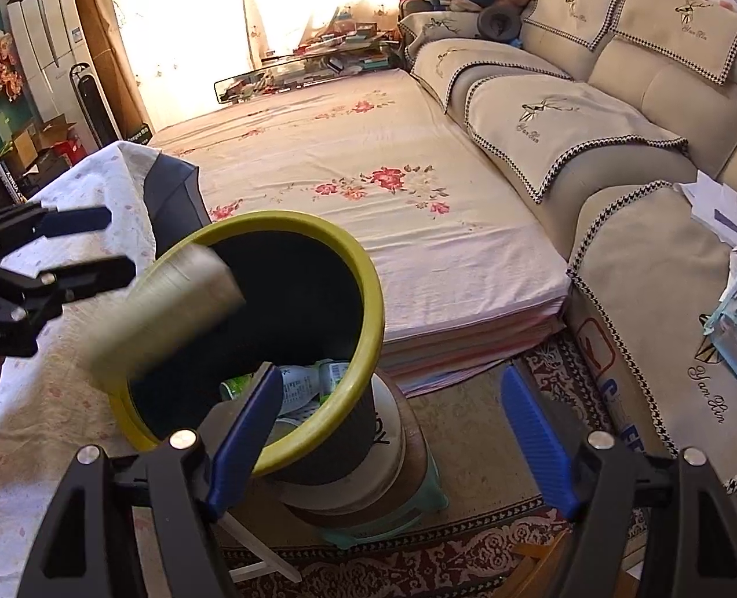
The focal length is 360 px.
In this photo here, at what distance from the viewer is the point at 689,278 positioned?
41.8cm

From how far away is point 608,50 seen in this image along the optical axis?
0.896 m

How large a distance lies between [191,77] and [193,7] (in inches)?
22.47

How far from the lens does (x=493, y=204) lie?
3.236ft

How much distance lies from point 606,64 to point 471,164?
29.25 inches

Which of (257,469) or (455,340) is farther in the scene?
(455,340)

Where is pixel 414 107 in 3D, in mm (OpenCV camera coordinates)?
(211, -910, 1515)

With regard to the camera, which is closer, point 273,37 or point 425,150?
point 425,150

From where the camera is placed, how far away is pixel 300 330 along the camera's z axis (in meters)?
0.375

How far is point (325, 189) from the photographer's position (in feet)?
3.778

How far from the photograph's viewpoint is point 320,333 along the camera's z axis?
0.366 meters

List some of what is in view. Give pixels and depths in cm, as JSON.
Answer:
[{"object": "flowered mattress", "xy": [349, 176], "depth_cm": 118.6}, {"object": "patterned rug", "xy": [452, 553], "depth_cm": 62.0}, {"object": "beige sofa", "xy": [626, 90], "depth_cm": 85.4}]

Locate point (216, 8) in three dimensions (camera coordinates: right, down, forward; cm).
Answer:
(-112.7, -201.7, 171.8)

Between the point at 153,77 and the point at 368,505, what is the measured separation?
2.978m

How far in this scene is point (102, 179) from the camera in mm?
350

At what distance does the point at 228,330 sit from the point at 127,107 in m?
2.723

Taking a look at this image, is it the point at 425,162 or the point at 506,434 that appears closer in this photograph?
the point at 506,434

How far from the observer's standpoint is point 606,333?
66.8 cm
